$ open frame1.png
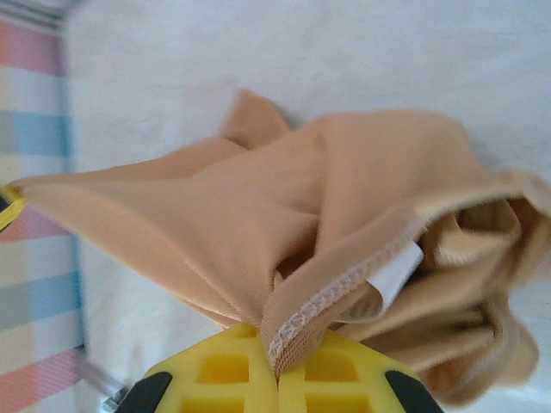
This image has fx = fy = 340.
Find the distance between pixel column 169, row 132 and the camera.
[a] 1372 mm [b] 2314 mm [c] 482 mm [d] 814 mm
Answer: [c]
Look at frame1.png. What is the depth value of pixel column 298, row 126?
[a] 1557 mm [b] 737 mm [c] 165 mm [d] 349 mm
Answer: [d]
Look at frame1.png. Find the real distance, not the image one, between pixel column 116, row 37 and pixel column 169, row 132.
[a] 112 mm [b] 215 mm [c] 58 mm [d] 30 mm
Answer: [b]
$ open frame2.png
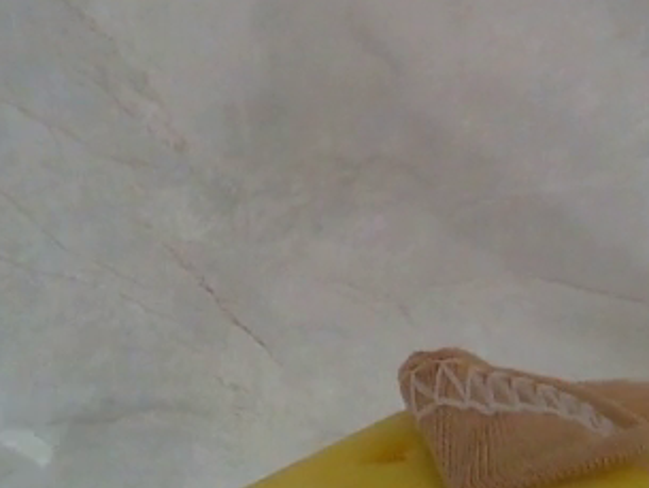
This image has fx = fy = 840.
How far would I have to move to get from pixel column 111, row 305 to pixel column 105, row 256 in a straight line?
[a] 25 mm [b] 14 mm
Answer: [b]
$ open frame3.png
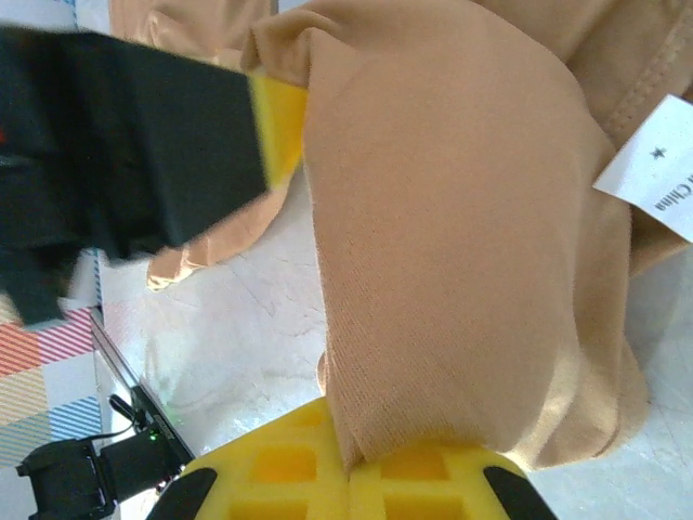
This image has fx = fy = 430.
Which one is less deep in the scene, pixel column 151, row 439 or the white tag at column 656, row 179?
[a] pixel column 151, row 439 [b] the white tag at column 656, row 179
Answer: [b]
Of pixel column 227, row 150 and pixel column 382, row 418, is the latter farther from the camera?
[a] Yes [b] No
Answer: [b]
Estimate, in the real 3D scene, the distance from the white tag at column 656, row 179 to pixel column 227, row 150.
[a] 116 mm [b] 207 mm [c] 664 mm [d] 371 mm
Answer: [a]
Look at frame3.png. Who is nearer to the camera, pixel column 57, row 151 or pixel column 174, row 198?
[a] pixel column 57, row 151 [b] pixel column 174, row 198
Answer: [a]
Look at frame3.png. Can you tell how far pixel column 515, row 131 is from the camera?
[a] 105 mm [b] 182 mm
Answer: [a]
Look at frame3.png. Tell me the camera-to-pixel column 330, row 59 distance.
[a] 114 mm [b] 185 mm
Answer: [a]
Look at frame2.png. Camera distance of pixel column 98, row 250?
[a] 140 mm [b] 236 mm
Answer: [b]
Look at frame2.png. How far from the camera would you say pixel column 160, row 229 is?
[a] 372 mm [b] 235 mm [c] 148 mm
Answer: [b]
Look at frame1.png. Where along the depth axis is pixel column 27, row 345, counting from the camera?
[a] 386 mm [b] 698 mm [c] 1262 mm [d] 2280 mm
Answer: [b]
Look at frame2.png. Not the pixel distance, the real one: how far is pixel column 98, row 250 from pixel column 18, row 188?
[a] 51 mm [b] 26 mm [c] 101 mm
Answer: [b]
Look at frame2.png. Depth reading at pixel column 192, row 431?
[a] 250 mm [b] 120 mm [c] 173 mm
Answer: [a]
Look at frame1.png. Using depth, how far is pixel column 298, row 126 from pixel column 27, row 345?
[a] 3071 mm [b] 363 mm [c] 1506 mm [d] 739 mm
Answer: [d]
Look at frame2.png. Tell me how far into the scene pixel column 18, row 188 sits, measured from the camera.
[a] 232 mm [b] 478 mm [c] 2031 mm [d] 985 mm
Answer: [a]
